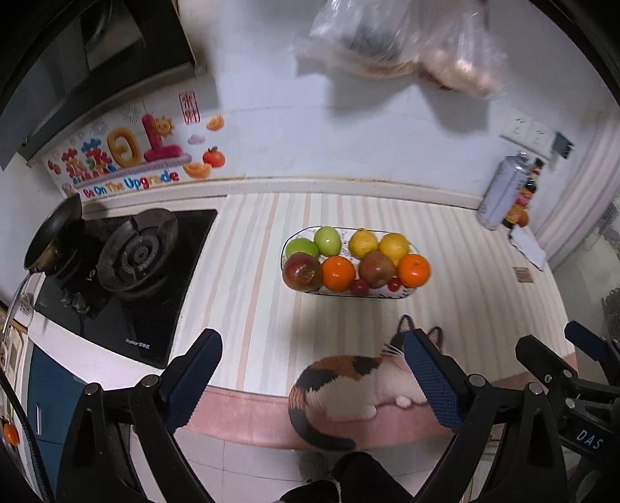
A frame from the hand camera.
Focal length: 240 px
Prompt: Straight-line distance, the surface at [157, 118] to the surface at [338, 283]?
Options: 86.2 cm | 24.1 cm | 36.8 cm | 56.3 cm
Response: 56.3 cm

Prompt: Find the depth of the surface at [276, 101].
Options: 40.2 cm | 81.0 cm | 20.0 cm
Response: 40.2 cm

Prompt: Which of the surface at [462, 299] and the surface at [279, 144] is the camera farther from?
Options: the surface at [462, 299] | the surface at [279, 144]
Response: the surface at [279, 144]

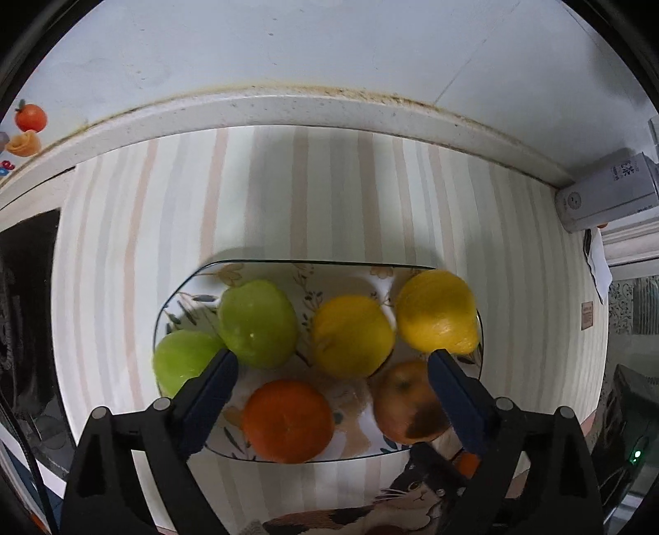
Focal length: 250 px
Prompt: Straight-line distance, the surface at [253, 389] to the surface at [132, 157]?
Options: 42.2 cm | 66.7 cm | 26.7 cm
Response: 26.7 cm

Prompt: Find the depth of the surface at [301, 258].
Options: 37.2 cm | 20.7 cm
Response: 20.7 cm

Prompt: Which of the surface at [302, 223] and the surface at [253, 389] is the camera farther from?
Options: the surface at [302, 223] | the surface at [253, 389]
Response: the surface at [302, 223]

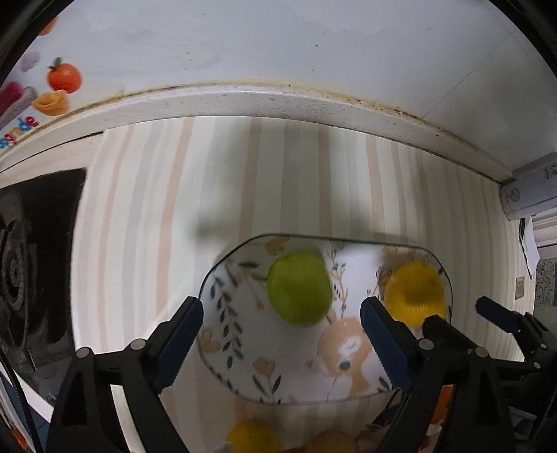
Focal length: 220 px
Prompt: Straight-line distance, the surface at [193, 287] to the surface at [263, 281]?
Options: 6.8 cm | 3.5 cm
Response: 6.8 cm

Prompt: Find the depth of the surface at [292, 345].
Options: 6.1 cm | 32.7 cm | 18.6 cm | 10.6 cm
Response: 18.6 cm

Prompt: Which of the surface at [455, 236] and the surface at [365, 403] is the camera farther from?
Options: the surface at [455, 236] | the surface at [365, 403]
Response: the surface at [455, 236]

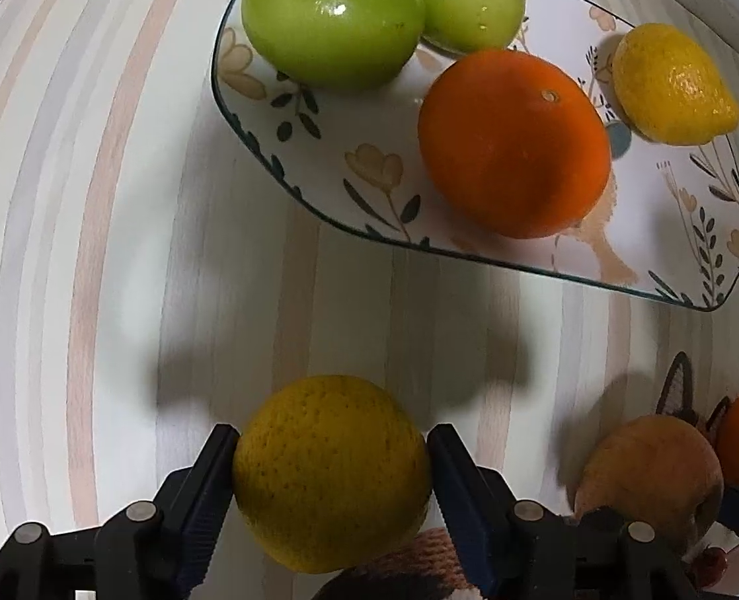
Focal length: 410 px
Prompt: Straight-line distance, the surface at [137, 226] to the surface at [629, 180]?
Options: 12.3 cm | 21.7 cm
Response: 21.7 cm

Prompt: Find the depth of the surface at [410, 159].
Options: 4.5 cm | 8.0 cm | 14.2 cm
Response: 14.2 cm

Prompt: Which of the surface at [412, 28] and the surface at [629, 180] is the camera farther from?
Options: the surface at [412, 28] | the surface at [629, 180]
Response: the surface at [629, 180]

